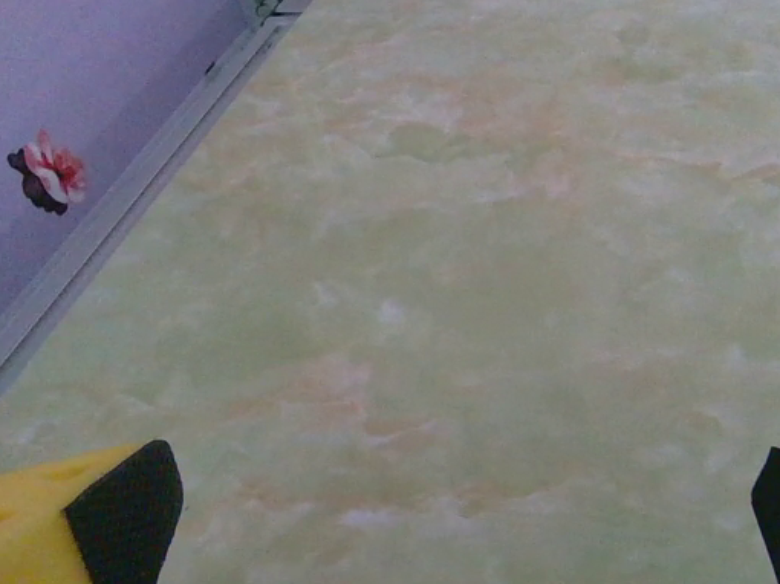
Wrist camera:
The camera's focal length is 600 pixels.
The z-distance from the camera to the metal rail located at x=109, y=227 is 297 mm.
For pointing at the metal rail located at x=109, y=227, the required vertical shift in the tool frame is down.
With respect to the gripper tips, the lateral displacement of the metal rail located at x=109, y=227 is 181 mm left.
